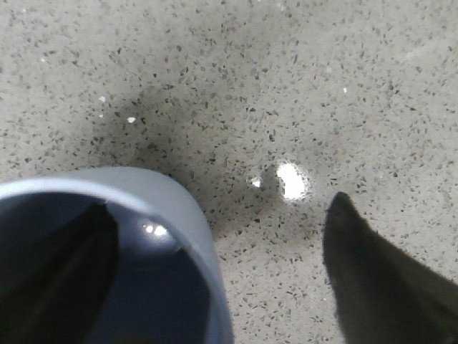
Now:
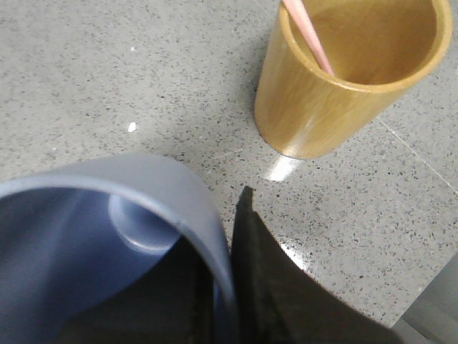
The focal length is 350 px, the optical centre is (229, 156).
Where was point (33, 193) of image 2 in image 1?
on the gripper
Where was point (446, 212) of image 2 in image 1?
out of view
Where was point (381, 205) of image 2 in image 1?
out of view
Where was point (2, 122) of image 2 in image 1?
out of view
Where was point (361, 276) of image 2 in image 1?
out of view
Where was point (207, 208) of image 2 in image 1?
moved
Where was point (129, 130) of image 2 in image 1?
out of view
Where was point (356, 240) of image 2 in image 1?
out of view
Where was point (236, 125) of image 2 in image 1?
out of view
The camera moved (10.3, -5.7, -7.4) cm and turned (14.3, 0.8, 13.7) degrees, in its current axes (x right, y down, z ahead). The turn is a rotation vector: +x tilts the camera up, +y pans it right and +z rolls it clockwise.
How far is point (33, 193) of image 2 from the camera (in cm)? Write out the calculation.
In image 1: it moves with the camera, so can't triangulate
Depth: about 10.6 cm
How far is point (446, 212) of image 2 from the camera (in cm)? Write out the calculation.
In image 1: out of view, so can't triangulate
Depth: about 27.3 cm
